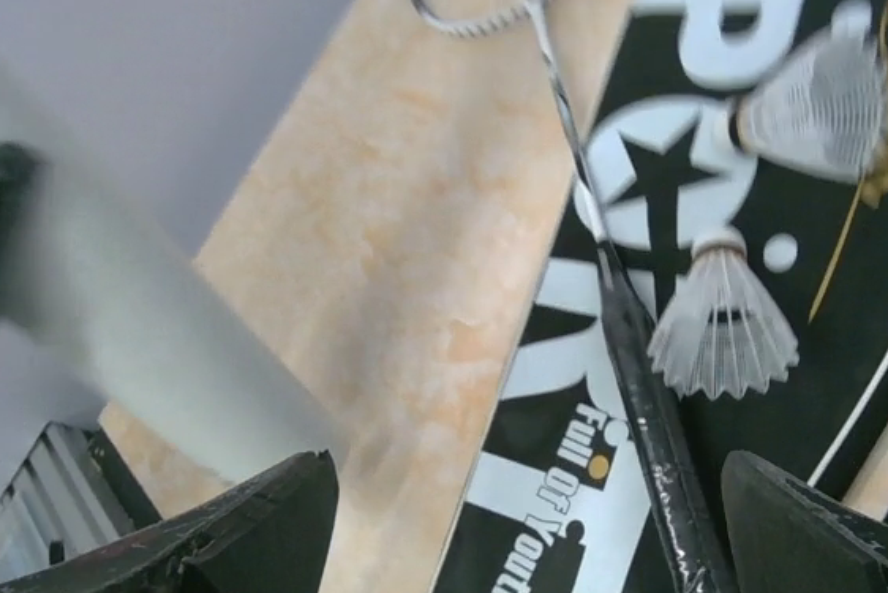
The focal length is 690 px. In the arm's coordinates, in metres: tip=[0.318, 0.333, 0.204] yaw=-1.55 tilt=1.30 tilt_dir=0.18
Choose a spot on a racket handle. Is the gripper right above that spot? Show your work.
Racket handle: at (692, 549)
Spot straight below the gripper: (742, 556)
Error right in the picture ≈ -0.015 m
Error up in the picture ≈ 0.002 m
Picture right, in the arm's axes = (cos(yaw), sin(yaw)) = (cos(-1.55), sin(-1.55)) = (0.021, -1.000)
Picture up, in the arm's axes = (-sin(yaw), cos(yaw)) = (1.000, 0.021)
Move = error right × picture right + error up × picture up = -0.015 × (0.021, -1.000) + 0.002 × (1.000, 0.021) = (0.002, 0.015) m
Target = tip + move = (0.318, 0.333) + (0.002, 0.015) = (0.320, 0.348) m
Distance to move = √(0.002² + 0.015²) = 0.015 m
Lined up (within 0.02 m)? 0.015 < 0.02, so yes
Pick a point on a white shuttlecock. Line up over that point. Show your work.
White shuttlecock: at (726, 342)
Spot straight below the gripper: (742, 556)
Error right in the picture ≈ 0.008 m, after correcting for the viewing angle (in raw pixels, the point is left of the landing spot)
Error up in the picture ≈ 0.093 m
Picture right, in the arm's axes = (cos(yaw), sin(yaw)) = (cos(-1.55), sin(-1.55)) = (0.021, -1.000)
Picture up, in the arm's axes = (-sin(yaw), cos(yaw)) = (1.000, 0.021)
Move = error right × picture right + error up × picture up = 0.008 × (0.021, -1.000) + 0.093 × (1.000, 0.021) = (0.093, -0.006) m
Target = tip + move = (0.318, 0.333) + (0.093, -0.006) = (0.411, 0.327) m
Distance to move = √(0.093² + (-0.006)²) = 0.093 m
Lined up already (within 0.02 m)? 0.093 ≥ 0.02, so no
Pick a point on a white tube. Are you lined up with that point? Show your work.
White tube: at (101, 291)
Spot straight below the gripper: (742, 556)
Error right in the picture ≈ -0.198 m
Error up in the picture ≈ 0.096 m
Picture right, in the arm's axes = (cos(yaw), sin(yaw)) = (cos(-1.55), sin(-1.55)) = (0.021, -1.000)
Picture up, in the arm's axes = (-sin(yaw), cos(yaw)) = (1.000, 0.021)
Move = error right × picture right + error up × picture up = -0.198 × (0.021, -1.000) + 0.096 × (1.000, 0.021) = (0.092, 0.200) m
Target = tip + move = (0.318, 0.333) + (0.092, 0.200) = (0.410, 0.533) m
Distance to move = √(0.092² + 0.200²) = 0.220 m
Lined up (within 0.02 m)? 0.220 ≥ 0.02, so no
